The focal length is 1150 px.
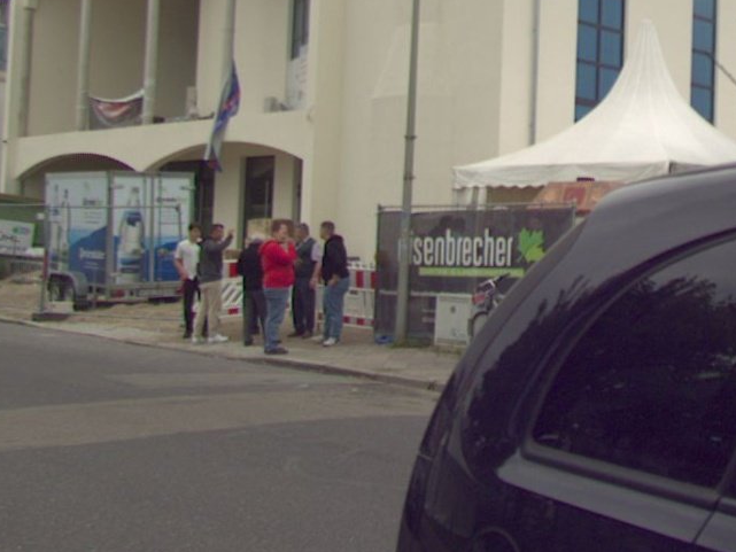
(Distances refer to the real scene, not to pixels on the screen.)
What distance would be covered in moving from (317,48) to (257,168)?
29.2ft

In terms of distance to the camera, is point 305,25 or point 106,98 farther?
point 106,98

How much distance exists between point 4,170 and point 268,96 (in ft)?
41.0

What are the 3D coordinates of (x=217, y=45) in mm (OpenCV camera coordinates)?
(-4305, -6640, 34637)

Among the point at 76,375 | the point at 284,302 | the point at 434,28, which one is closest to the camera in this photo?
the point at 76,375

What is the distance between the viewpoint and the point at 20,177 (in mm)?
40883

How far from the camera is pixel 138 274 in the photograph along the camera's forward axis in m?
22.7

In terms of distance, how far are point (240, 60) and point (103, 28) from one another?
36.4 feet

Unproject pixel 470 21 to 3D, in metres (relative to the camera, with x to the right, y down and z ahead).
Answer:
(2.17, -5.30, 24.23)

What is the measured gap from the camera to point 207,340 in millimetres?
17928

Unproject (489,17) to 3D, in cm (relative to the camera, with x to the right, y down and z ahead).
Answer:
(255, -528, 2375)

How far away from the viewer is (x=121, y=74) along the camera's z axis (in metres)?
43.3

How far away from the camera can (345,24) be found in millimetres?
27659

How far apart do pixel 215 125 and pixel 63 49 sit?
13373mm

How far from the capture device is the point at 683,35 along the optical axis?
2728 centimetres

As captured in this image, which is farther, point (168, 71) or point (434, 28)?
point (168, 71)

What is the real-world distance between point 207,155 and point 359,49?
581 cm

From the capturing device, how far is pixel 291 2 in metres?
32.3

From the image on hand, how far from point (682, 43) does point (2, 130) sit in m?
24.2

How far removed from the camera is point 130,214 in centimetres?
2257

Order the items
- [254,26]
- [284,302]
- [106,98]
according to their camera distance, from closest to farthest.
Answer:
1. [284,302]
2. [254,26]
3. [106,98]

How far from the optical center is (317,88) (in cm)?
2739

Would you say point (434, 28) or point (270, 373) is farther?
point (434, 28)
